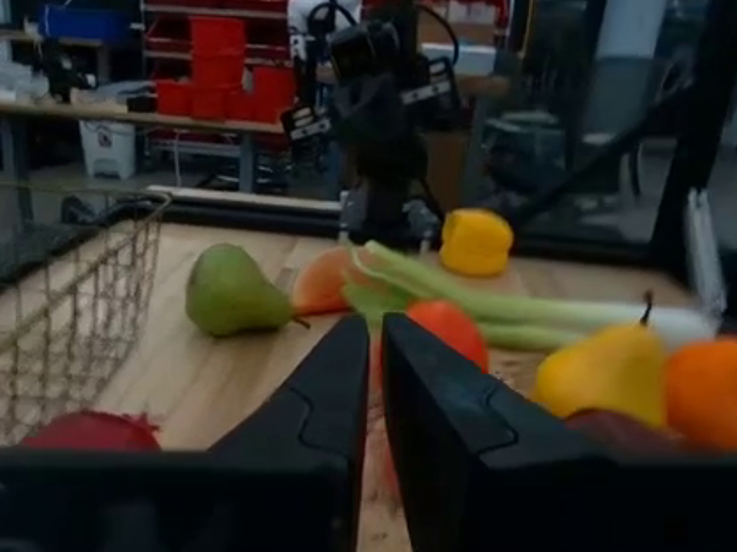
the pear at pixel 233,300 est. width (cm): 7.1
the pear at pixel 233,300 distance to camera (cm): 47.3
